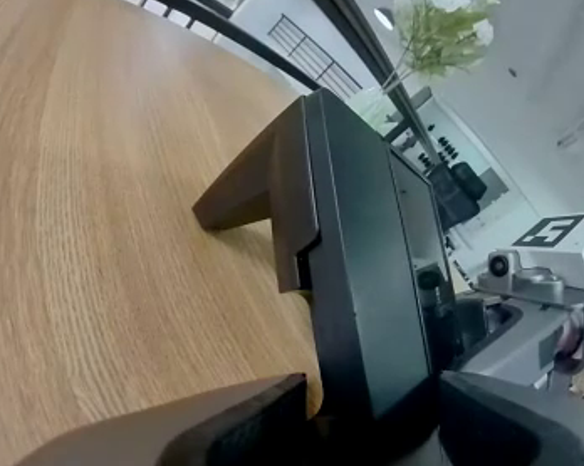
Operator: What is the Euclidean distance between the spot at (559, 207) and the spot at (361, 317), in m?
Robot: Roughly 6.027 meters.
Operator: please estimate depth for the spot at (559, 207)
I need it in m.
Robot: Roughly 3.179 meters.
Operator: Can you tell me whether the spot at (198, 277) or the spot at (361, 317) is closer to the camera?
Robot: The spot at (361, 317).
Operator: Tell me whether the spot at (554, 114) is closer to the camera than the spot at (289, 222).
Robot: Nope.
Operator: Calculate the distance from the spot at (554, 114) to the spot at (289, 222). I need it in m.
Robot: Roughly 5.536 meters.
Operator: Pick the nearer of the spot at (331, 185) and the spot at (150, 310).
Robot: The spot at (331, 185).
